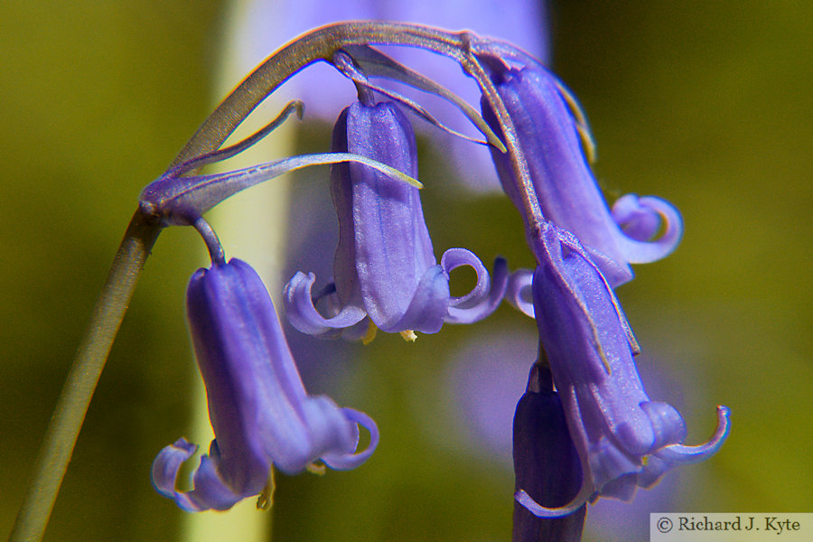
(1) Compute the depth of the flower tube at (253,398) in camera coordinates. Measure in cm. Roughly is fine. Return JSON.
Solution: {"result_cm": 5}
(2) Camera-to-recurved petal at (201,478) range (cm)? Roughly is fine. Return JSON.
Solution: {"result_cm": 5}
